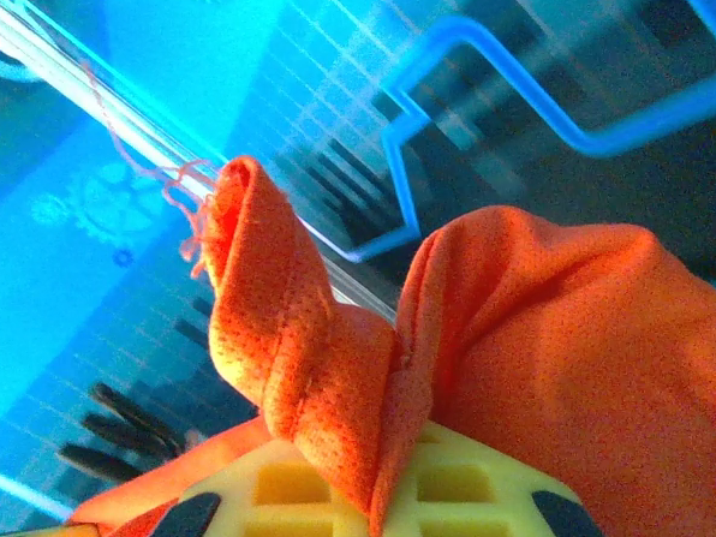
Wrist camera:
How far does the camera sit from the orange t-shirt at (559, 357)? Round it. about 10 cm
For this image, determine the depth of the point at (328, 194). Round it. about 63 cm
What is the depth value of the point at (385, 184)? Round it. about 54 cm
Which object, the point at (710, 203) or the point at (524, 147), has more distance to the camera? the point at (524, 147)
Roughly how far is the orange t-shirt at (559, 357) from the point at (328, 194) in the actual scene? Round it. about 55 cm
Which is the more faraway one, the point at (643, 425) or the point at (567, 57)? the point at (567, 57)
